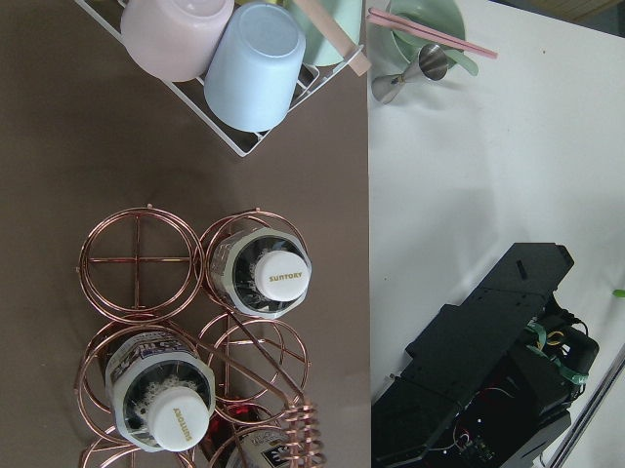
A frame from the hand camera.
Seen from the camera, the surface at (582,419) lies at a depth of 74.1 centimetres.
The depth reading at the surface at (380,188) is 66.1 centimetres.
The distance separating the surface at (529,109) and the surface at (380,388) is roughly 53.5 centimetres.
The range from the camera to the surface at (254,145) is 47.7 centimetres.
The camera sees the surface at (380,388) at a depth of 65.0 centimetres.
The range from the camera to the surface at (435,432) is 51.0 centimetres.
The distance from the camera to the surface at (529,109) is 78.3 centimetres.
